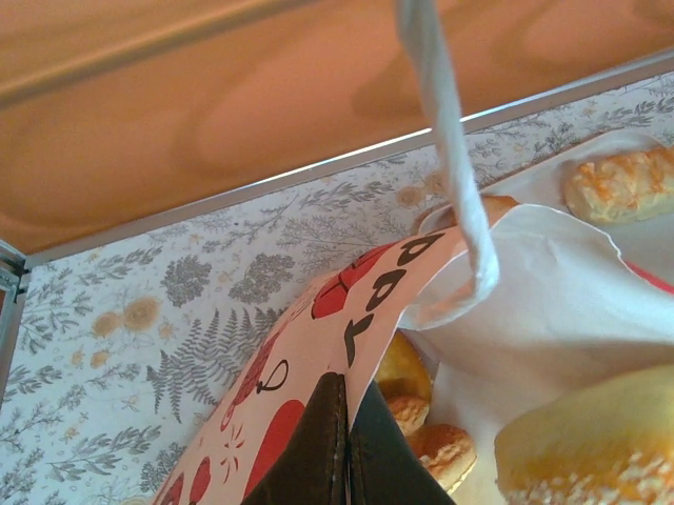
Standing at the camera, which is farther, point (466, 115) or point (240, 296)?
point (466, 115)

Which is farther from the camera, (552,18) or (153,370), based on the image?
(552,18)

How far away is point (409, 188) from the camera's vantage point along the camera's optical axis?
1.504 feet

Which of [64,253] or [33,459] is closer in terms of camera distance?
[33,459]

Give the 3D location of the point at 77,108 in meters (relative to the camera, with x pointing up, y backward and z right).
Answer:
(0.142, -0.405, -0.259)

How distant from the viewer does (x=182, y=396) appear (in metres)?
0.381

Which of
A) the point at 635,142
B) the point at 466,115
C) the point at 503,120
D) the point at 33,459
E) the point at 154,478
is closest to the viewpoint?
the point at 154,478

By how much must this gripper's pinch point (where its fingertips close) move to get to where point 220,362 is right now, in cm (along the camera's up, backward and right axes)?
(-7.3, -29.6, -11.3)

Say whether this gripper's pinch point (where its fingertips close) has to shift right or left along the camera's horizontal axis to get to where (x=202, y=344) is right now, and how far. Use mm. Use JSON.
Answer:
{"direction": "left", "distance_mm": 135}

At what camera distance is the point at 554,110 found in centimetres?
47.7

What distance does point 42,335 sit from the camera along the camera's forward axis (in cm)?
44.7

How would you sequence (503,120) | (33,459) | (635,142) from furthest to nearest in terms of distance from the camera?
(503,120) > (635,142) > (33,459)

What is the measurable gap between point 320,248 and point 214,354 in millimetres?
150

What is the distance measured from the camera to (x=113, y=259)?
0.485 m

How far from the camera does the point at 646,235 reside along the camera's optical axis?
374 millimetres

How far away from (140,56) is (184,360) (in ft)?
0.955

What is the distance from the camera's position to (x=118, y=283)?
46.5cm

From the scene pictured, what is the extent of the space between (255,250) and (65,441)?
0.253 m

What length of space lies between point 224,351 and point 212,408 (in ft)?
0.173

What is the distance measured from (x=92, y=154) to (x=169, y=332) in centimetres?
21.7

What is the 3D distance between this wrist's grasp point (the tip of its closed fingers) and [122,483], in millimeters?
357

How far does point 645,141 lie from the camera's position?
0.427 metres

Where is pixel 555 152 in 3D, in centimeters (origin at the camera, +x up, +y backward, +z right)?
(10.9, -44.7, 23.9)

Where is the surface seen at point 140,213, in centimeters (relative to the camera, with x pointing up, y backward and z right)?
(5.0, -53.4, -25.7)

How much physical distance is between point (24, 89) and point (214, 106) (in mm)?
170

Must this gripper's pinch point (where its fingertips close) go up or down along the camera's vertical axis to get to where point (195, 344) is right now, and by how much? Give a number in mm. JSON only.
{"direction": "down", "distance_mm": 60}

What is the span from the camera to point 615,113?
459 mm
